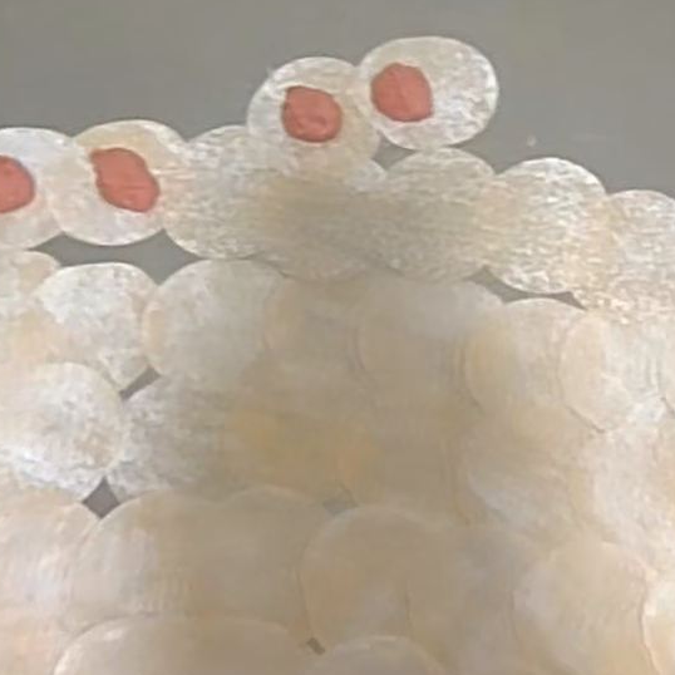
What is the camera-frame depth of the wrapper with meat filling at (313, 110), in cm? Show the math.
Edge pixels: (246, 127), (375, 128)
Real span across the view ~ 7.9 cm
Span in the image = sqrt((375 - 246)**2 + (128 - 127)**2) = 129 px
Focal length ~ 1000 px
Distance = focal length * real span / span in the image = 1000 * 7.9 / 129 = 61.2 cm
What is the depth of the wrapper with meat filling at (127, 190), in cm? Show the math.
Edge pixels: (48, 183), (185, 183)
Real span across the view ~ 8.3 cm
Span in the image = 185 - 48 = 137 px
Distance = focal length * real span / span in the image = 1000 * 8.3 / 137 = 60.6 cm
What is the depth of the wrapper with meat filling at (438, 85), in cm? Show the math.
Edge pixels: (368, 92), (499, 92)
Real span across the view ~ 8.1 cm
Span in the image = 499 - 368 = 131 px
Distance = focal length * real span / span in the image = 1000 * 8.1 / 131 = 61.8 cm
